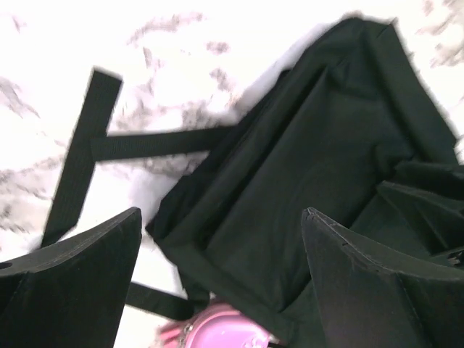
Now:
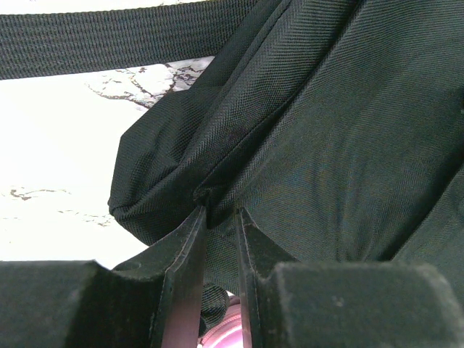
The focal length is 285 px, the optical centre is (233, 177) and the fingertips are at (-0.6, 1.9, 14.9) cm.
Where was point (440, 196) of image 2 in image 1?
[352, 225]
